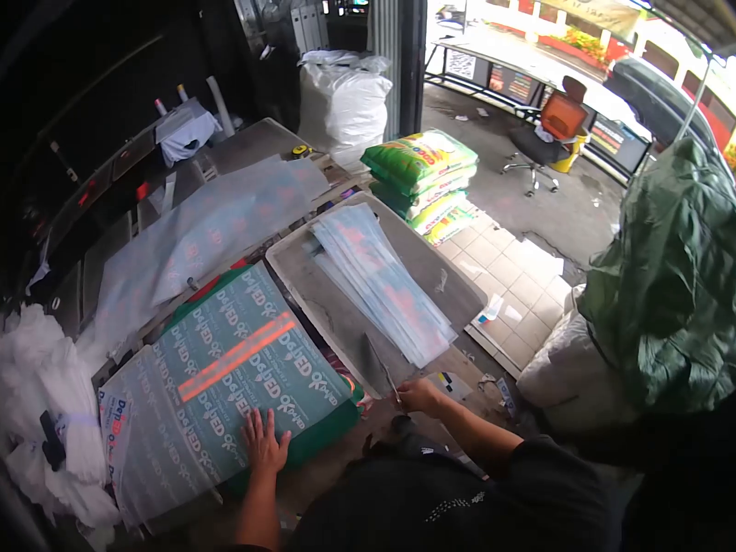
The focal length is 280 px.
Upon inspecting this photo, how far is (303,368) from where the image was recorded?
0.66 meters

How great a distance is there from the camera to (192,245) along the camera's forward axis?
858 mm

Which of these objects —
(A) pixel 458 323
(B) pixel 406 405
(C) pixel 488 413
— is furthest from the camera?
(C) pixel 488 413

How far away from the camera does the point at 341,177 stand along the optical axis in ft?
3.34

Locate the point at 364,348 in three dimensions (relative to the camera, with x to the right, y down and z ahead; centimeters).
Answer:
(-1.0, 17.7, 67.9)

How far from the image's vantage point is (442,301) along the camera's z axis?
72.6cm

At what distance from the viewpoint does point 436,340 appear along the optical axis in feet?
2.18

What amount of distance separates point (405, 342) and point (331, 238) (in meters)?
0.36

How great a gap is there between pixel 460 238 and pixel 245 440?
1.81 m

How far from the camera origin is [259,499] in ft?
1.32

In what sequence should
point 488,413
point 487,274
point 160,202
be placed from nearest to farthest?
point 160,202 → point 488,413 → point 487,274

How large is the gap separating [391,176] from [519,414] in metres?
1.45

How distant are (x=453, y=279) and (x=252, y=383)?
606 millimetres

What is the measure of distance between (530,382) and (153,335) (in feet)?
5.22

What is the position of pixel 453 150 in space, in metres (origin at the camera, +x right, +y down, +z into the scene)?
(0.498, -0.738, 1.489)

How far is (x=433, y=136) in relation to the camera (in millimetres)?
1602

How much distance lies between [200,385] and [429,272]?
72.2 cm

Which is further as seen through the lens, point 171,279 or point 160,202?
point 160,202

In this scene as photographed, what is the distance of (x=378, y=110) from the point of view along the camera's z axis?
167.2cm

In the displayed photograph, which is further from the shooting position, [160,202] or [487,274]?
[487,274]

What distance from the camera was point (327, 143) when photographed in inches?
69.13

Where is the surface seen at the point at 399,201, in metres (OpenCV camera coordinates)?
(0.173, -0.407, 1.514)

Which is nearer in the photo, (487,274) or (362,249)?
(362,249)
